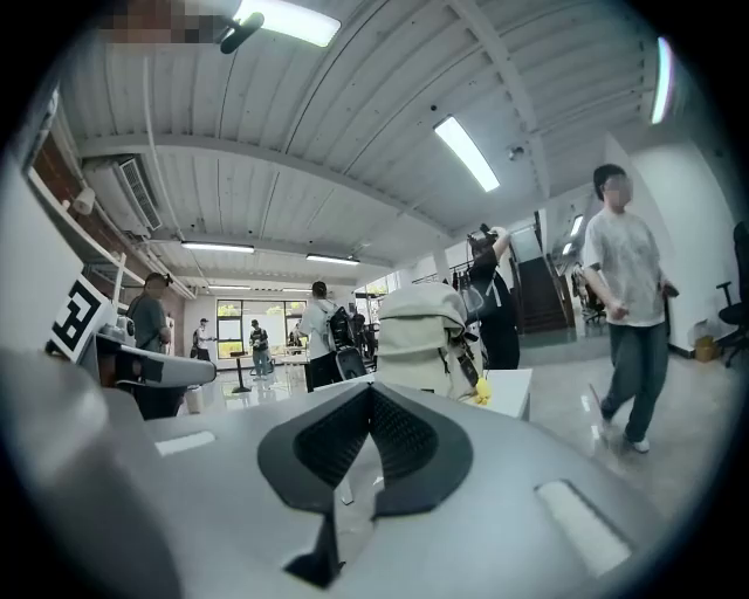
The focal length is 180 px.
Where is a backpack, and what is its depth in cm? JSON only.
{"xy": [425, 352], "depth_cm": 50.8}
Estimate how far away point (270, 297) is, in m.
4.433
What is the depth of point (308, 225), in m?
2.822
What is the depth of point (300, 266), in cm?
429.9
